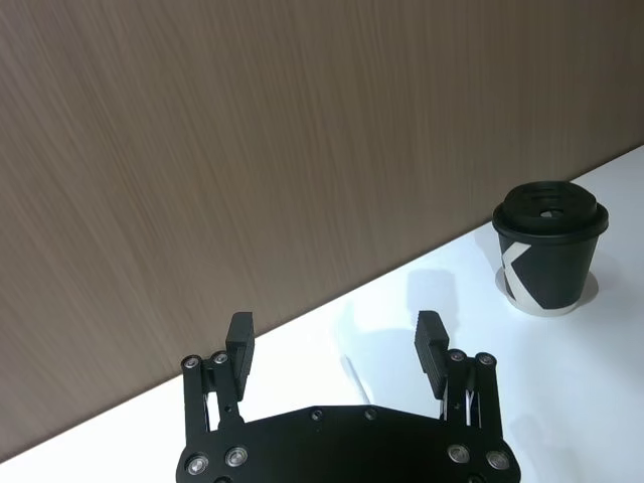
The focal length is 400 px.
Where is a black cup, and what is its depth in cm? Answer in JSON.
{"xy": [548, 223], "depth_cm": 32.2}
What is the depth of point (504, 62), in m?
0.469
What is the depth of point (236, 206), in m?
0.383
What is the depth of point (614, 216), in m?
0.494
